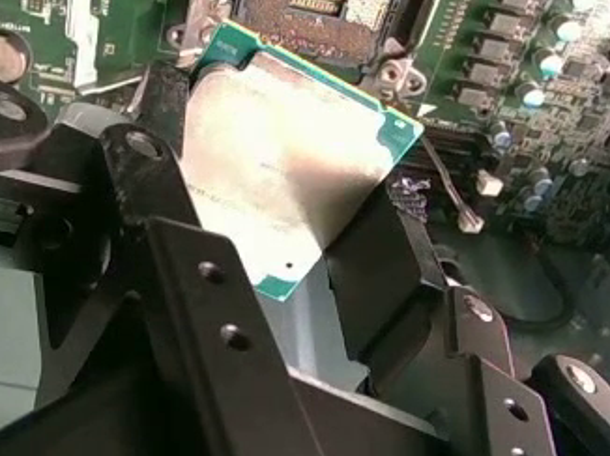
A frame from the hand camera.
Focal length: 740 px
How far off is the spot at (577, 441) from whoever took this picture?

10.8 cm from the camera.

How far off is the spot at (19, 354) from whoever took this picture?

27.8 cm from the camera.

How far off is the spot at (339, 346) from whoever took this picture?

26.9 cm from the camera.

How far off is the spot at (133, 260) from whoever took this picture?

9.1 cm from the camera.

How far off is the spot at (330, 25) from whoever took this picture?

27.6 cm from the camera.

How far off is the spot at (472, 113) from whoever took this picture?

30.6 cm from the camera.

Checking: how far is the spot at (451, 348) from my camera right now?

11.2 cm or so.

